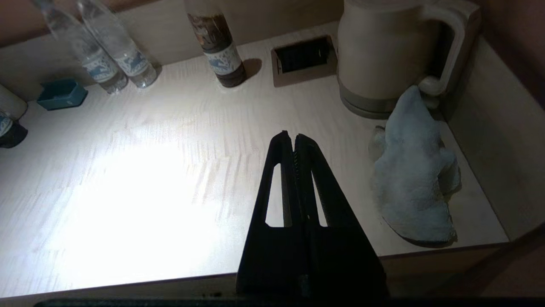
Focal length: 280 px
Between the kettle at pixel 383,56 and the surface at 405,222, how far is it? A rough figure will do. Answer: 0.22 metres
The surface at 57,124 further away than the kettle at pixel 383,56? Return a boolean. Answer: true
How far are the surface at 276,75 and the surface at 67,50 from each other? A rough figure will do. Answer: 0.52 metres
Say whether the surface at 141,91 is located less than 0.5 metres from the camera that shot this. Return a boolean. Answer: false
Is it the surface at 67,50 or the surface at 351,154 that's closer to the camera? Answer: the surface at 351,154
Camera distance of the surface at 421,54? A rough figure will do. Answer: 0.36 metres
